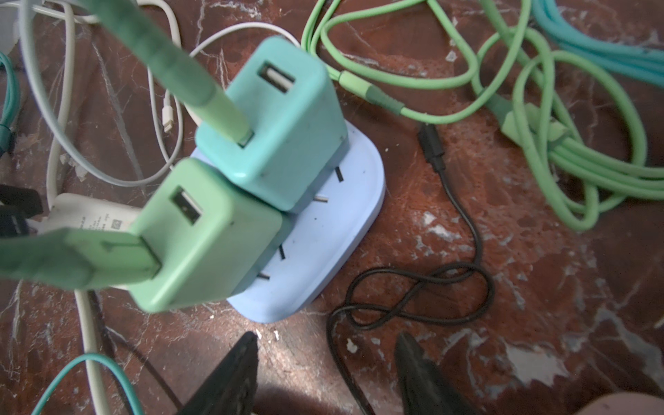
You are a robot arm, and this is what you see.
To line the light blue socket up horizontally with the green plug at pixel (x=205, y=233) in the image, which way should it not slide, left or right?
right
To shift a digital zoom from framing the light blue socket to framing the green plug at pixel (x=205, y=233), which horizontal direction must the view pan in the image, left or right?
left
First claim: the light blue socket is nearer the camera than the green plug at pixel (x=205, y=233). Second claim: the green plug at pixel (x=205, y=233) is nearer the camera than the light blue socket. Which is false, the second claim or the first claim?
the first claim
